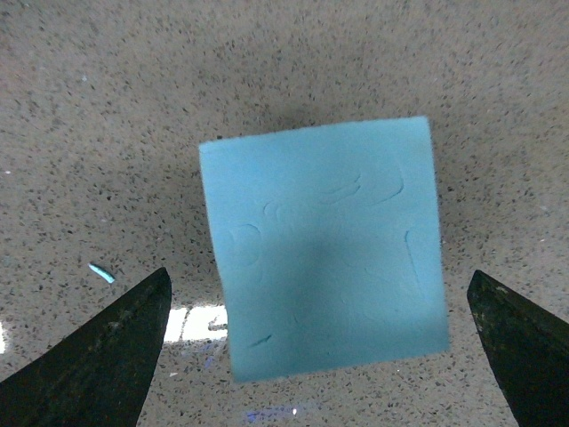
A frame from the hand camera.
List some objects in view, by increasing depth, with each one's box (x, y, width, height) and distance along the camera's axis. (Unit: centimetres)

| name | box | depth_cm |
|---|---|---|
| blue foam block | [200, 117, 248, 264] | 8.8 |
| small blue scrap | [88, 262, 28, 22] | 19.9 |

